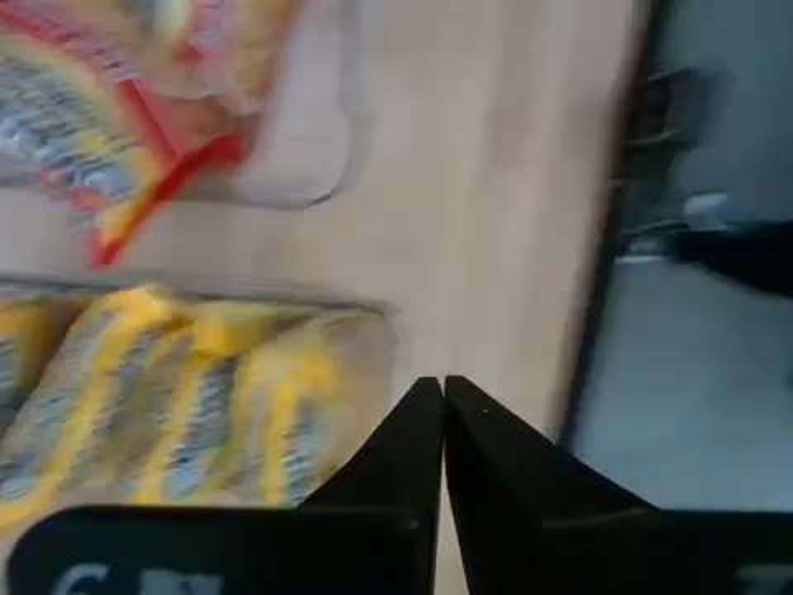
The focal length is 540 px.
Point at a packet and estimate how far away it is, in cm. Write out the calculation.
Location: (55, 465)
Opposite edges: (19, 415), (113, 475)
Span in pixels = sqrt((113 - 19)**2 + (475 - 415)**2) = 112 px
Real span ~ 5.3 cm
Depth = focal length * real span / span in pixels = 540 * 5.3 / 112 = 25.6 cm
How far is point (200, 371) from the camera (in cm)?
27.1
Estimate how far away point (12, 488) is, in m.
0.249
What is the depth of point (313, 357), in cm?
27.2
